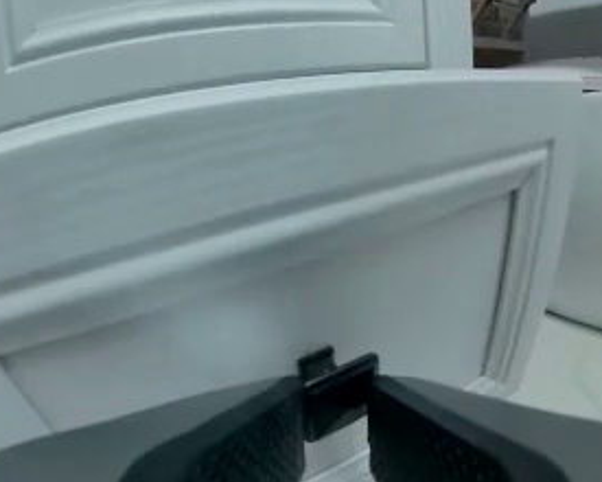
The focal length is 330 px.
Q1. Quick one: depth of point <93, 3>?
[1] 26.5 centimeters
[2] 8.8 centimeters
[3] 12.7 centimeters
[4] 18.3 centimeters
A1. 3

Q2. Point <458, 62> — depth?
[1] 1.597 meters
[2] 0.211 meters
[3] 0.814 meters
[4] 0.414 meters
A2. 2

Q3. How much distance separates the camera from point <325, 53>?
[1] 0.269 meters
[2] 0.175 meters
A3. 2

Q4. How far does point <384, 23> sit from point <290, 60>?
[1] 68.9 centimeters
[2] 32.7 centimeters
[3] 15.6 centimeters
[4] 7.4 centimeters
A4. 4

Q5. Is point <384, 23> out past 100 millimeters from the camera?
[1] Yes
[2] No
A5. 1

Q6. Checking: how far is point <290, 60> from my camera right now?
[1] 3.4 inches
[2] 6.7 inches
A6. 2

